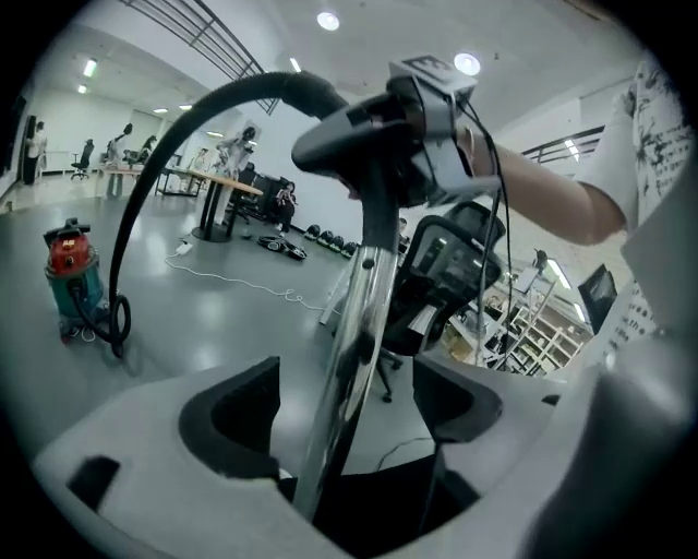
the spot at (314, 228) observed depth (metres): 4.090
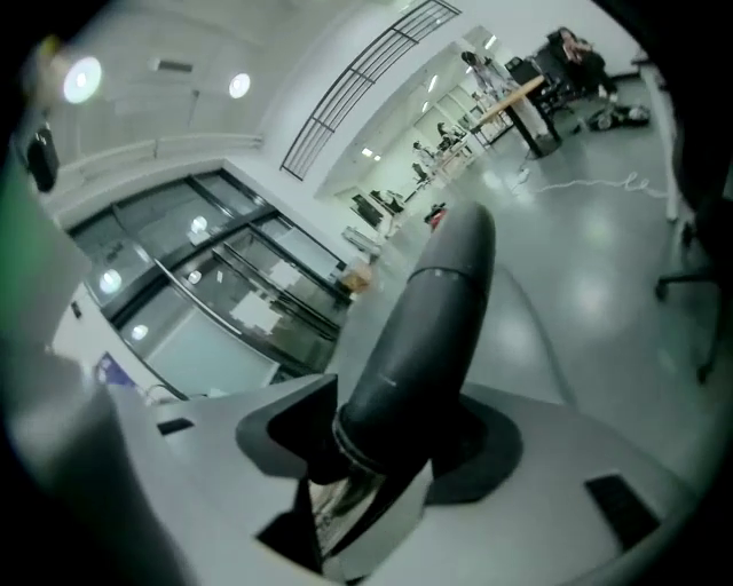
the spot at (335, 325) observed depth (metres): 2.864
